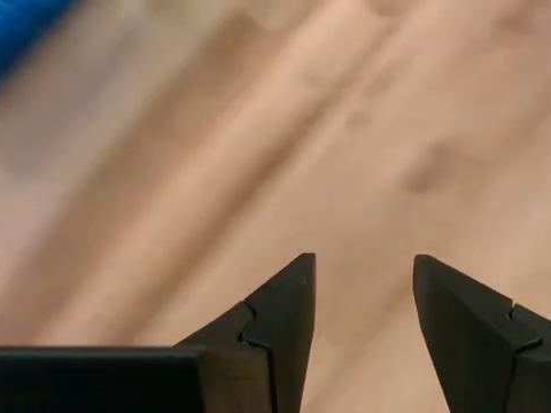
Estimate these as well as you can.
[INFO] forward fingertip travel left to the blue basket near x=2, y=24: 0.106 m.
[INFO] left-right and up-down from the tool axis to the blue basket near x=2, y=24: Left: 0.172 m, then up: 0.079 m.
